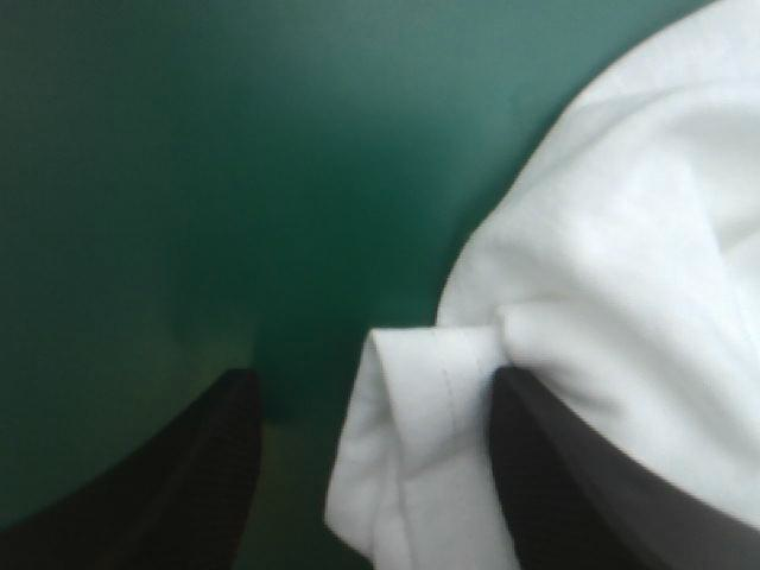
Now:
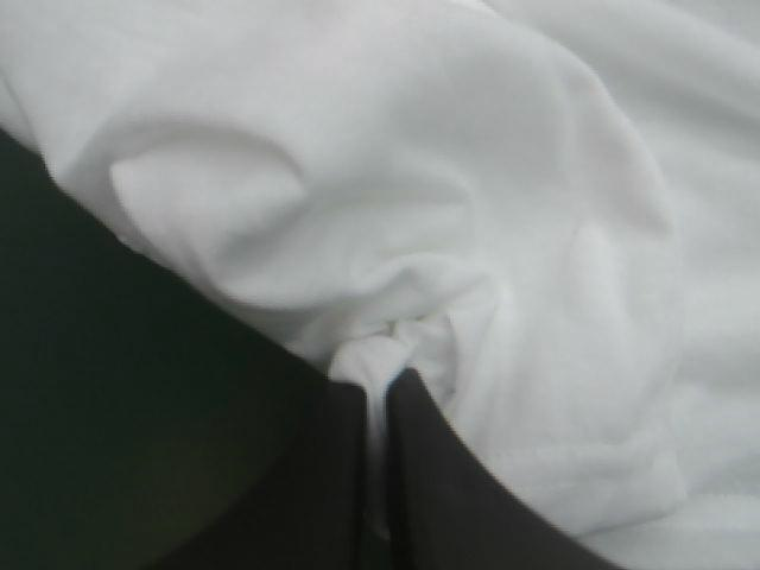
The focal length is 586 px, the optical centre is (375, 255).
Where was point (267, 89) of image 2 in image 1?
out of view
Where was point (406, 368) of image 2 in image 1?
moved
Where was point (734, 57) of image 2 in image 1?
out of view
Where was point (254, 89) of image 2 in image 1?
out of view
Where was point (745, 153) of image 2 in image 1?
out of view
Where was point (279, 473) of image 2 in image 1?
on the gripper
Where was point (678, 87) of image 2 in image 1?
out of view
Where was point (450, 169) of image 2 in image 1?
out of view
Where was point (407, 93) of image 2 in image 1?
out of view
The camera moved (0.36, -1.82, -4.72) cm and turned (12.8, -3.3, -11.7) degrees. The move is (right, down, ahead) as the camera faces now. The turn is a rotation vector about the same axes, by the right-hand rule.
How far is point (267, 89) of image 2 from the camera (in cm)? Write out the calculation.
In image 1: out of view, so can't triangulate
Depth ≈ 13.6 cm
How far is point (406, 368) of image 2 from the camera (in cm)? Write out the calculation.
In image 1: it moved, so can't triangulate
Depth ≈ 11.4 cm
